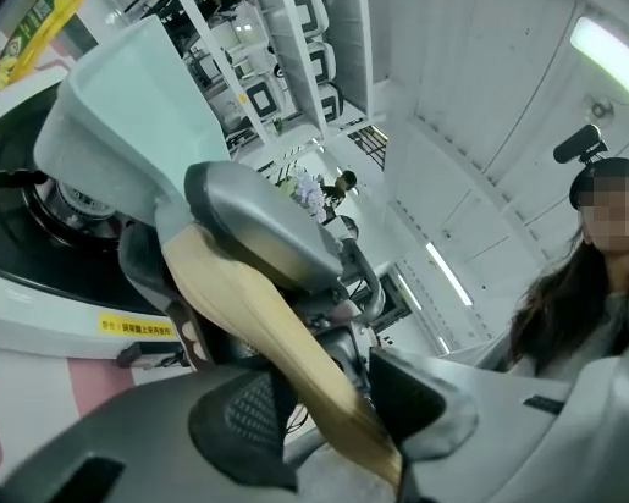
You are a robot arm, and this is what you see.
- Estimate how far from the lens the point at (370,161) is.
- 4.000 m
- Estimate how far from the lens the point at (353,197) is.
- 4.729 m
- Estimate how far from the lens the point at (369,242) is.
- 4.429 m
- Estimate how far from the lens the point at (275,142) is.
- 1.589 m
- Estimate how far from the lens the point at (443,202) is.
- 2.282 m
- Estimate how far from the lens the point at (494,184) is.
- 1.344 m
